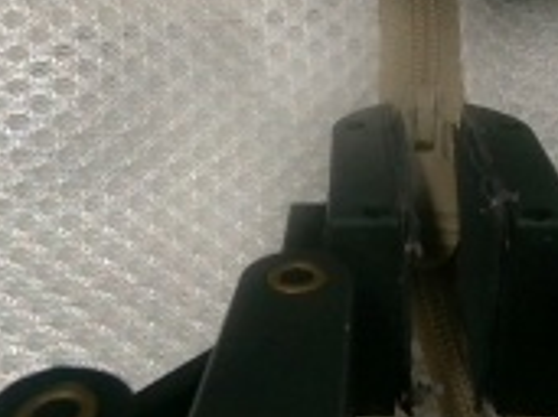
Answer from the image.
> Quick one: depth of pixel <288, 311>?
2.6 in, roughly.
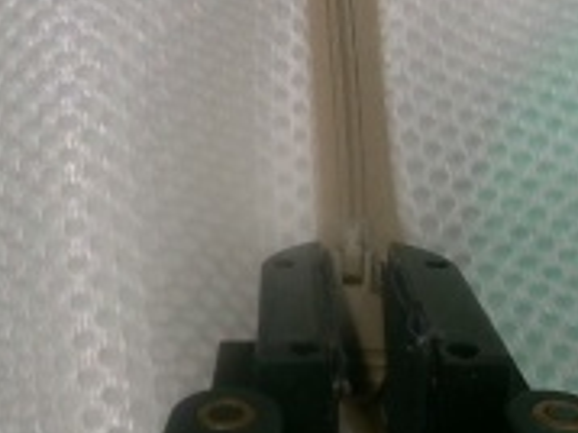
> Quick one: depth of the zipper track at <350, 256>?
4.0 in, roughly.
